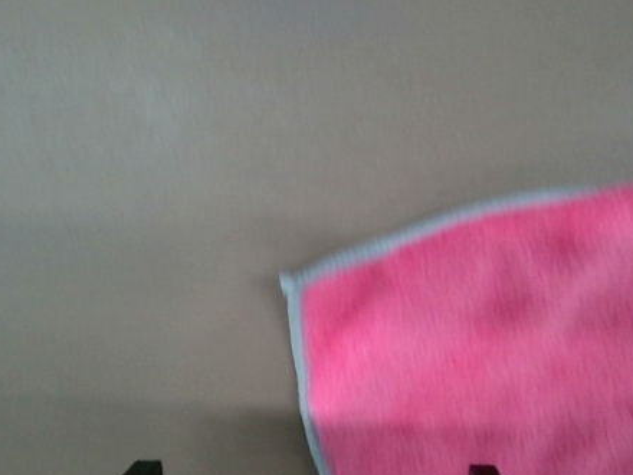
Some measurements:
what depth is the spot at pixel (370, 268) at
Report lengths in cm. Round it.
Close to 20 cm.
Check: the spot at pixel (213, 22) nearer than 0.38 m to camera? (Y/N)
Y
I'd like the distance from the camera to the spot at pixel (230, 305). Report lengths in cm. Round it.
It's roughly 21 cm from the lens.
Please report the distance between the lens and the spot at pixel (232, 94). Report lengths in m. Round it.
Around 0.20 m.
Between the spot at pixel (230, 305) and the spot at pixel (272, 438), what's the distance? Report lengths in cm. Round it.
Close to 5 cm.
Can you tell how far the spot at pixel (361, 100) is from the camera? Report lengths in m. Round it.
Roughly 0.20 m.
